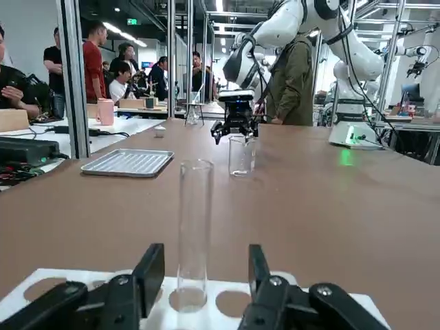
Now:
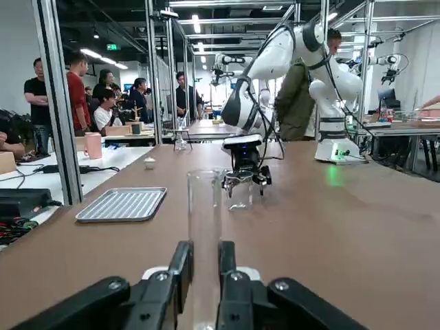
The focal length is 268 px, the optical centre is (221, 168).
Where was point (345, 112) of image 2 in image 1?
[365, 94]
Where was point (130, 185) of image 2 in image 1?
[139, 148]
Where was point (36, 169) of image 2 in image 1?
[48, 129]
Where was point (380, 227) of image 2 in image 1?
[391, 203]
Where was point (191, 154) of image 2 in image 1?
[202, 129]
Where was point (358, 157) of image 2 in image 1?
[374, 142]
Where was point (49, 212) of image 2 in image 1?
[56, 163]
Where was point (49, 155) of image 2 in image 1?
[62, 118]
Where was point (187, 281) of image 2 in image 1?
on the gripper
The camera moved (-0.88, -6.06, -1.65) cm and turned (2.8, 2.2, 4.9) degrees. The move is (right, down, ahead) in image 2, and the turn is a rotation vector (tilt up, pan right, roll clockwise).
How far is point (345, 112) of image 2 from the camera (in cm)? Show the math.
In image 1: (365, 94)
Lens distortion: small
With the camera's turn undone = (365, 94) rotated by (-2.8, -2.2, -4.9) degrees = (344, 98)
Parallax in y = 98 - 112 = -14 px
Pixels from centre = 98 - 168 = -70 px
Depth = (focal length * move down - pixels from centre * move ahead) / parallax = (268 * (-6.06) - (-70) * (-1.65)) / (-14) = (-1624.08 - 115.5) / (-14) = -1739.58 / (-14) = 124.3 cm
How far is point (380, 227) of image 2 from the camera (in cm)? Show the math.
In image 1: (391, 203)
Lens distortion: small
With the camera's turn undone = (391, 203) rotated by (-2.8, -2.2, -4.9) degrees = (381, 201)
Parallax in y = 201 - 227 = -26 px
Pixels from centre = 201 - 168 = 33 px
Depth = (focal length * move down - pixels from centre * move ahead) / parallax = (268 * (-6.06) - 33 * (-1.65)) / (-26) = (-1624.08 - (-54.45)) / (-26) = -1569.63 / (-26) = 60.4 cm
